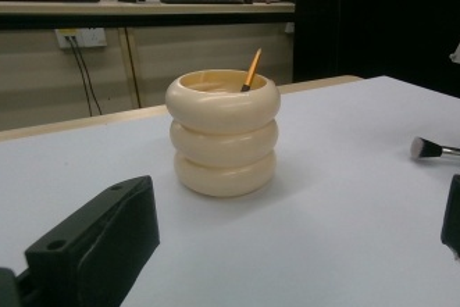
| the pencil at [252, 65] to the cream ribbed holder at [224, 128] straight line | 0.08 m |
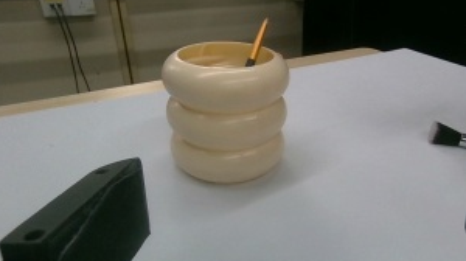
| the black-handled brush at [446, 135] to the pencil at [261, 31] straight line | 0.22 m |
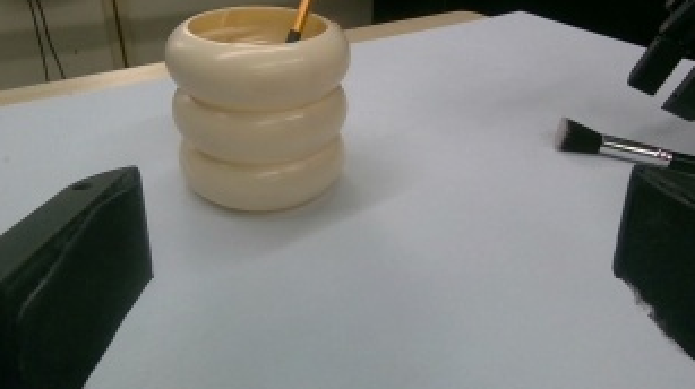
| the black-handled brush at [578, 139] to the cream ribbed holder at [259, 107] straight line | 0.24 m |
